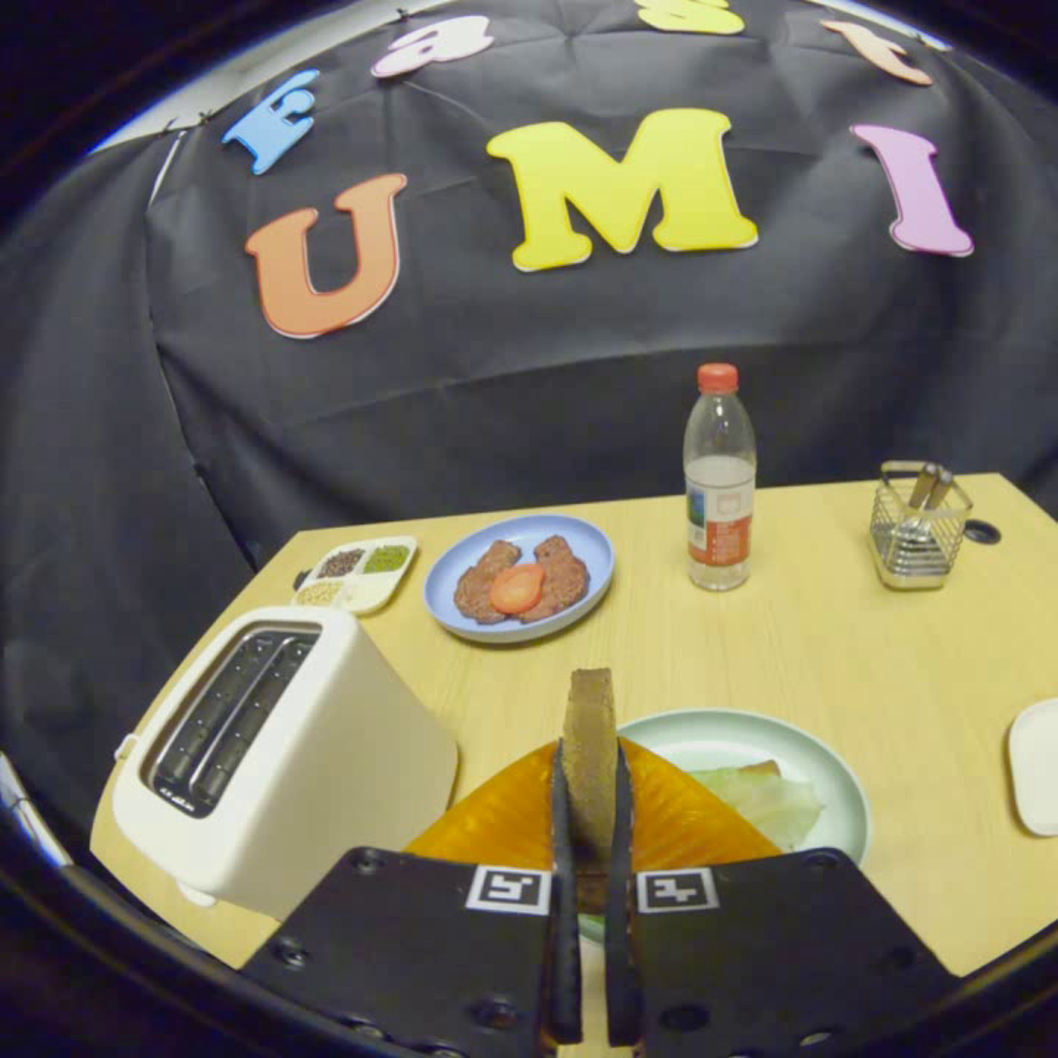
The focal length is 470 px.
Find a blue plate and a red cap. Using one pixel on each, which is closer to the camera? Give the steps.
Blue plate: pixel (525, 531), depth ≈ 58.0 cm
Red cap: pixel (714, 372), depth ≈ 34.6 cm
Comparison: 34.6 < 58.0
Closer to the camera: red cap
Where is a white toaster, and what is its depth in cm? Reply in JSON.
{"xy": [290, 761], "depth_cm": 14.2}
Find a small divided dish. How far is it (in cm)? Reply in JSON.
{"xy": [343, 585], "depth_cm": 52.5}
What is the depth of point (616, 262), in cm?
57.8
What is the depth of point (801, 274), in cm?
54.8
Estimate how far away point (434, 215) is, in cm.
52.7
